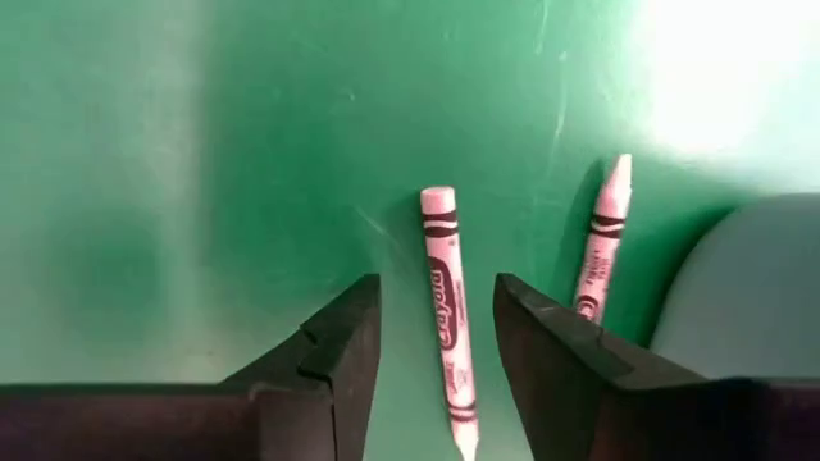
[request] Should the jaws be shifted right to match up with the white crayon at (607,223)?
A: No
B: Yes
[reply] B
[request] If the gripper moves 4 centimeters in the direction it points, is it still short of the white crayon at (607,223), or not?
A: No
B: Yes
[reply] A
